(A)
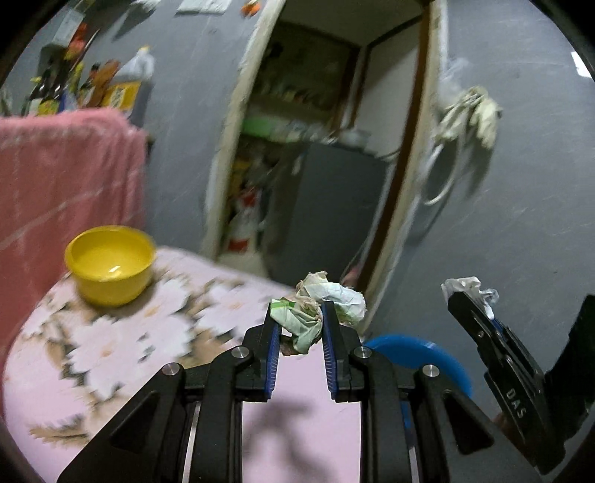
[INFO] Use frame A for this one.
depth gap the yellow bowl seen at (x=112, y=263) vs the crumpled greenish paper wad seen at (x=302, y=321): 16 cm
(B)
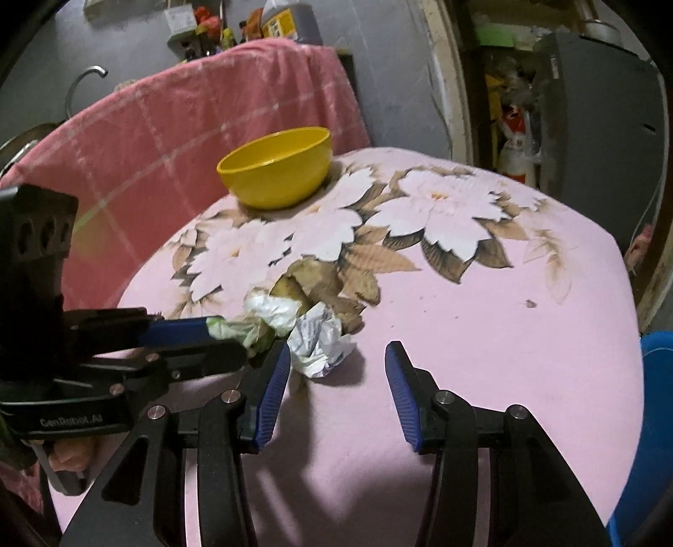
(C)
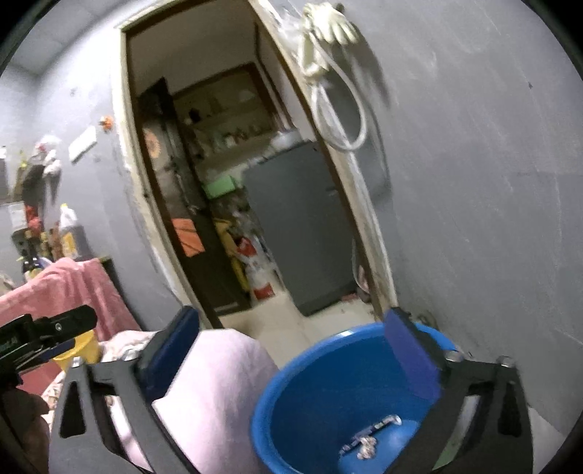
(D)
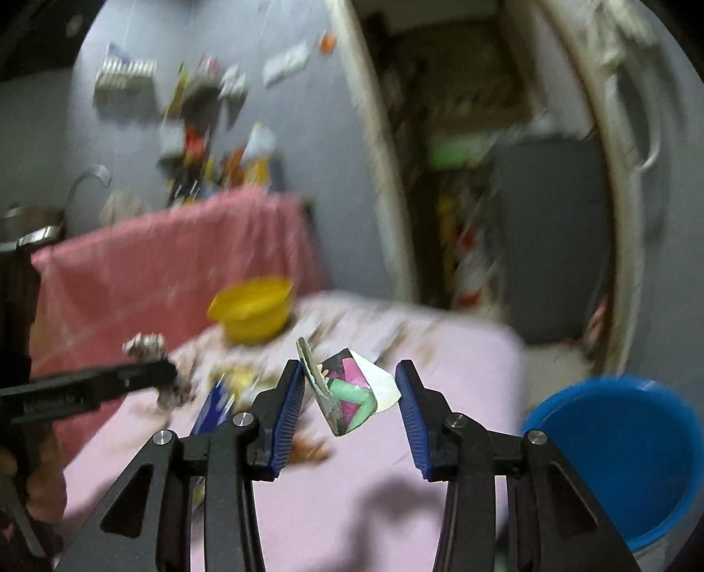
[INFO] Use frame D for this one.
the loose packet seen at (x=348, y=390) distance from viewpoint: 12 cm
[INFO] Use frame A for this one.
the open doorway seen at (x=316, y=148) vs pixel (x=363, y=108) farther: pixel (x=363, y=108)
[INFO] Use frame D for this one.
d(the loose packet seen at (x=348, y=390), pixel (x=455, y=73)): 218 cm
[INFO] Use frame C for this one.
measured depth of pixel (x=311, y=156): 107 cm
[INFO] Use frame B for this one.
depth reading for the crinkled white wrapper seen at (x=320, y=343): 12 cm
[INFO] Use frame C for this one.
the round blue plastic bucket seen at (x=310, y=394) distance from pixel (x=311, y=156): 103 cm
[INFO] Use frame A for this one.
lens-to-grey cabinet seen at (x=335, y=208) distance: 117 cm
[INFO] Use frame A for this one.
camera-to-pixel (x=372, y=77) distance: 136 cm
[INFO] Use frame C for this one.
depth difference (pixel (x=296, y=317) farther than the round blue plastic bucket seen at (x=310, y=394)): 95 cm
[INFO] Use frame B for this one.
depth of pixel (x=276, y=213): 27 cm
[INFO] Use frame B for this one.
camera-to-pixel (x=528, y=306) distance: 11 cm
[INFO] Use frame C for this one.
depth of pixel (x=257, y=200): 105 cm
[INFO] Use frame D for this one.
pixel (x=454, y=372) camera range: 26 cm
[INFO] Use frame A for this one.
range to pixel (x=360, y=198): 119 cm
